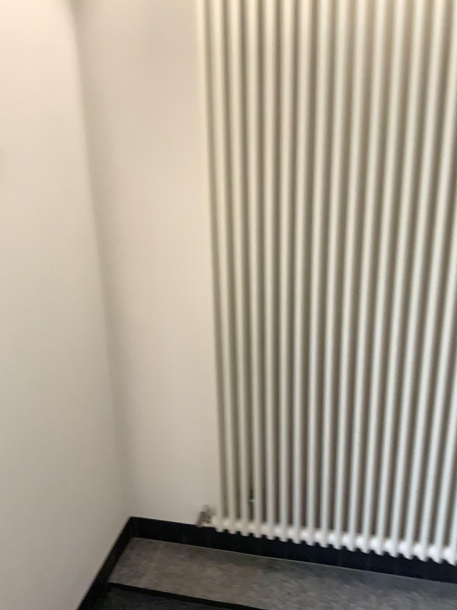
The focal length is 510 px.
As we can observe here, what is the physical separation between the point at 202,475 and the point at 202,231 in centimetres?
91

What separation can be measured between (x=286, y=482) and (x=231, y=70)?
51.6 inches

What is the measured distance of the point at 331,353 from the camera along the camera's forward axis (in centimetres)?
159

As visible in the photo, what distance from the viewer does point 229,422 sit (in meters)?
1.75

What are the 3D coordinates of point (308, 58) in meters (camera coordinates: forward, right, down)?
(1.31, 0.21, -0.64)

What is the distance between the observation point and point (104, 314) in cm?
174

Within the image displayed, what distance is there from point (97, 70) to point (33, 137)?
0.42 meters

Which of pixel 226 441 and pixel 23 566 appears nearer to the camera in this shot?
pixel 23 566

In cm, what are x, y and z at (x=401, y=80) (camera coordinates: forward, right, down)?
(130, 44, -58)

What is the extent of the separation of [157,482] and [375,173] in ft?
4.47

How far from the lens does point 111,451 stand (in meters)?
1.81

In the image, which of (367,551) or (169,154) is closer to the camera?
(169,154)

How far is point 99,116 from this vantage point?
1.58 metres

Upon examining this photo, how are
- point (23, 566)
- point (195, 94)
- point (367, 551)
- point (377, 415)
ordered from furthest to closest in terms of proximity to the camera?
1. point (367, 551)
2. point (377, 415)
3. point (195, 94)
4. point (23, 566)

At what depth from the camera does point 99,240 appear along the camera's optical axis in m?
1.69

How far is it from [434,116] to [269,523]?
4.59ft

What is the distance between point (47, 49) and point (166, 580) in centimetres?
174

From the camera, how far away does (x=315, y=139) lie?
1388 mm

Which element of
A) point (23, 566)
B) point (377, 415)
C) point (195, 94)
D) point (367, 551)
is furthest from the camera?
point (367, 551)

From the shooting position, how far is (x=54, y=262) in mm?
1378

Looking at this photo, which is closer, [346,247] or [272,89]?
[272,89]

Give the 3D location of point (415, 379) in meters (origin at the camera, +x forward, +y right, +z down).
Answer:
(1.53, 0.56, 0.22)

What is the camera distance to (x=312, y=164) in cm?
141
